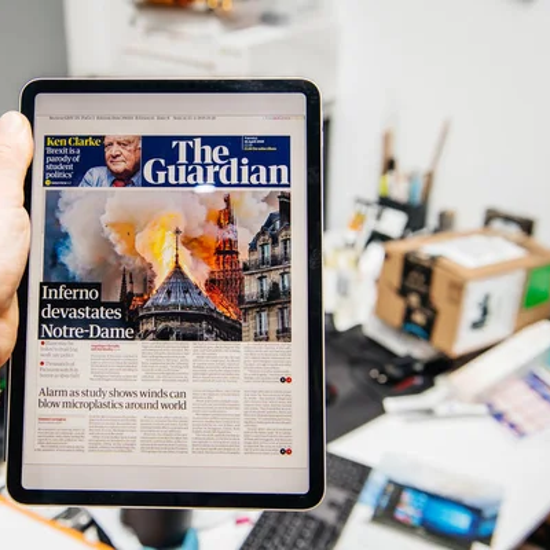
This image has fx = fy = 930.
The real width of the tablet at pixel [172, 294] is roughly 17.4 cm.
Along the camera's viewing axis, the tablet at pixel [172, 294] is 54.0 cm out.
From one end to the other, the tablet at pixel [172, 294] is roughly 24.6 cm.
